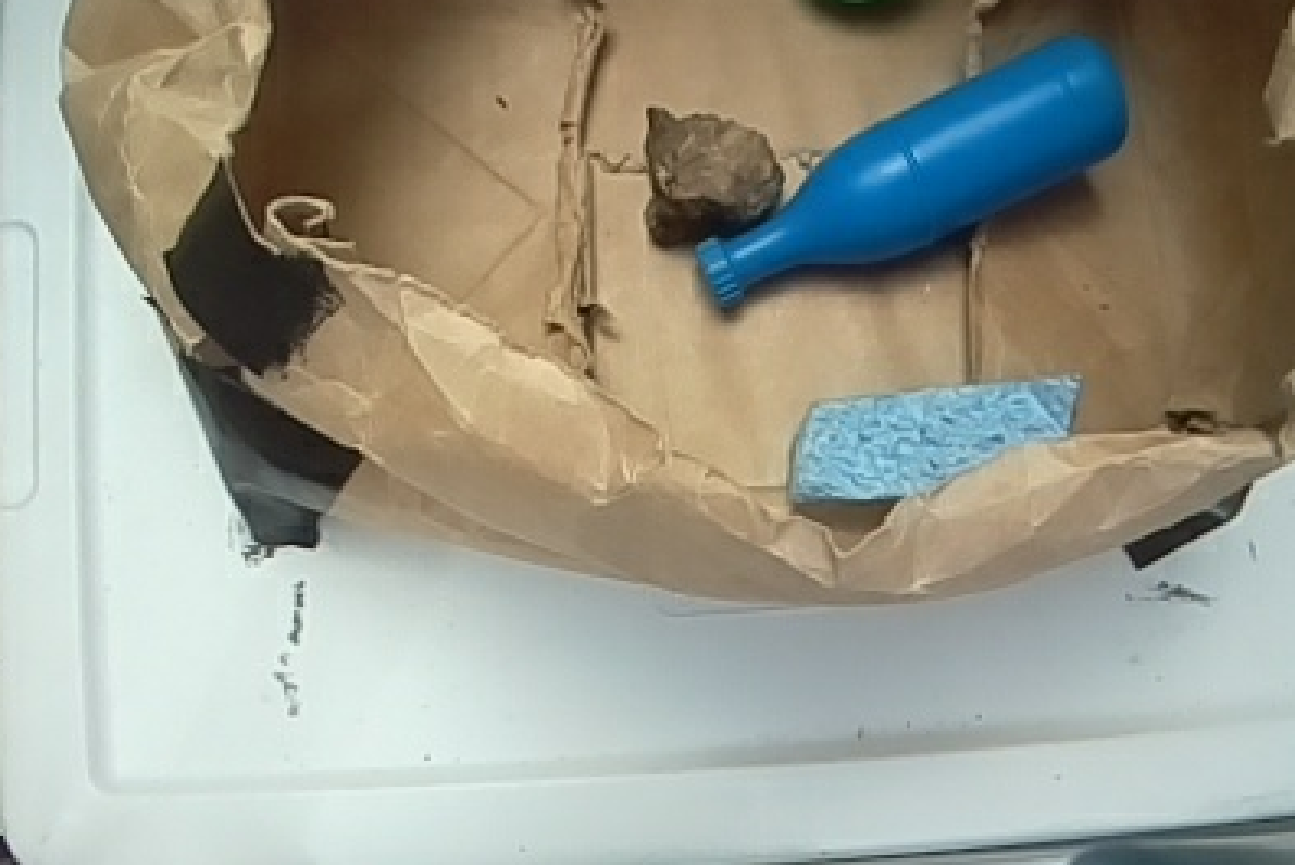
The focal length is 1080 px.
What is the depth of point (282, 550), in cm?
29.4
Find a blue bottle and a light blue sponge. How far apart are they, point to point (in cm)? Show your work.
Blue bottle: at (921, 168), depth ≈ 26.2 cm
Light blue sponge: at (934, 439), depth ≈ 26.0 cm
Gap across the image ≈ 6.7 cm
Depth gap = 26.2 - 26.0 = 0.2 cm
Straight-line distance = sqrt(gap across the image^2 + depth gap^2) = sqrt(6.7^2 + 0.2^2) = 6.7 cm
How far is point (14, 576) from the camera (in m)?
0.295
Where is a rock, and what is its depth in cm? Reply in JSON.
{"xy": [709, 168], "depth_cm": 26.5}
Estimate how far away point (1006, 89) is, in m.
0.259
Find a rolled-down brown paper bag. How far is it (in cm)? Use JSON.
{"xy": [158, 63], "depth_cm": 20.4}
